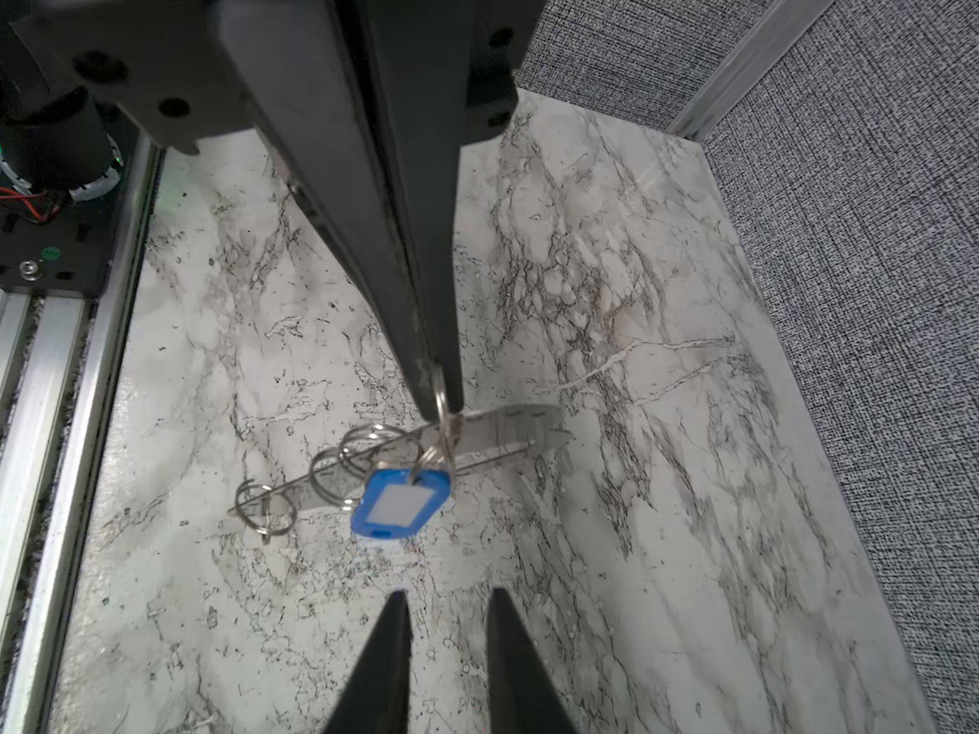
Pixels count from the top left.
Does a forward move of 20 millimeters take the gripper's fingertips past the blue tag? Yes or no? no
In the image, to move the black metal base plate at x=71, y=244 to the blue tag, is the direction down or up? down
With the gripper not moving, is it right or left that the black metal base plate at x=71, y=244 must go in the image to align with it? right
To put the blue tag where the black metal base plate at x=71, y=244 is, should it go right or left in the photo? left
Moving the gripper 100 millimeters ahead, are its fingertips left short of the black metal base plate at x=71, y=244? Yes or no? yes
